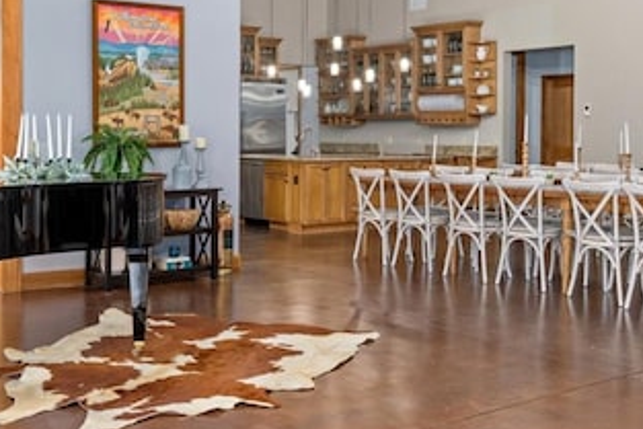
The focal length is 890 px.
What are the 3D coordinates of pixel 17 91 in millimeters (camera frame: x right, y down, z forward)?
(-2299, -930, 6597)

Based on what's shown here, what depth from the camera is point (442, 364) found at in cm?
479

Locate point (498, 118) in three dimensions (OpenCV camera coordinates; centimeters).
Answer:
(243, -134, 1224)

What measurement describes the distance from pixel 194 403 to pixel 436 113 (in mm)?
9382

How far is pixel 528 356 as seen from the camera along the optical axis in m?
4.96

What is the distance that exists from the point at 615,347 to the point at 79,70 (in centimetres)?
441

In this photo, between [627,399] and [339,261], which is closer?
[627,399]

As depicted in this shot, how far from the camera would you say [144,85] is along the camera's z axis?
7.26m

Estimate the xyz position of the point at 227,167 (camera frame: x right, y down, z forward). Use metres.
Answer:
(-0.84, -0.42, 7.87)

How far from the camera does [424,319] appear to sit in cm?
589

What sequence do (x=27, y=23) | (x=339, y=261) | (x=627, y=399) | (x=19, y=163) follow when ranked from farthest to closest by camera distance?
(x=339, y=261) → (x=27, y=23) → (x=19, y=163) → (x=627, y=399)

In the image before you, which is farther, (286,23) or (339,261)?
(286,23)

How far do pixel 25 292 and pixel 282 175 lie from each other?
4816 mm

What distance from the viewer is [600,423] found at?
3847 mm

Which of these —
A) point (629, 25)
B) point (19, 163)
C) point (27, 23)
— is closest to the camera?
point (19, 163)

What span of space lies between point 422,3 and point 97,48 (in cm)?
728

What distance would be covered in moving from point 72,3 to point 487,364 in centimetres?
428

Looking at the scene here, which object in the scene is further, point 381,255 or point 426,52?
point 426,52

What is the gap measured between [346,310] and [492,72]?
274 inches

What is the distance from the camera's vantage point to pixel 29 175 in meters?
4.87

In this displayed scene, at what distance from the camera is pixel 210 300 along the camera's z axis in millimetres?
6512

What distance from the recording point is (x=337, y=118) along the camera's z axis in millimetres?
14272

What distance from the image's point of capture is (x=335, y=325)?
5727 millimetres
